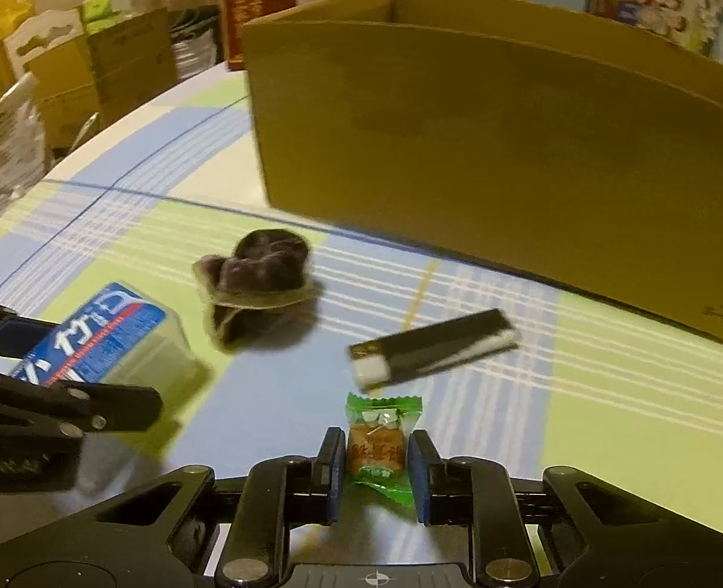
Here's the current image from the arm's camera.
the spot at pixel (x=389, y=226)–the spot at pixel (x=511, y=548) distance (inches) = 8.8
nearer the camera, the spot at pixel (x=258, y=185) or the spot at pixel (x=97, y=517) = spot at pixel (x=97, y=517)
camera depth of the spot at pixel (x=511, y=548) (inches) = 2.3
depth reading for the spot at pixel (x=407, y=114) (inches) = 8.3
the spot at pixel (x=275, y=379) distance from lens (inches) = 7.9
